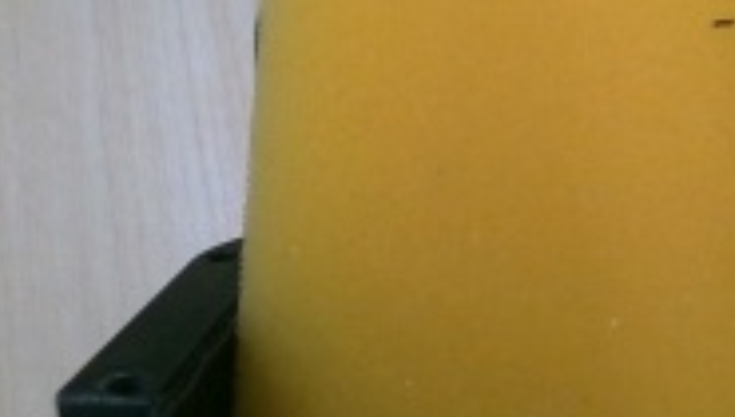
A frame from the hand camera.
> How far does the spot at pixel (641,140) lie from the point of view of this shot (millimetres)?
70 millimetres.
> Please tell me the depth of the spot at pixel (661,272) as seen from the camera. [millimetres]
68 millimetres.
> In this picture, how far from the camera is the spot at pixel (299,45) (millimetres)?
76 millimetres.
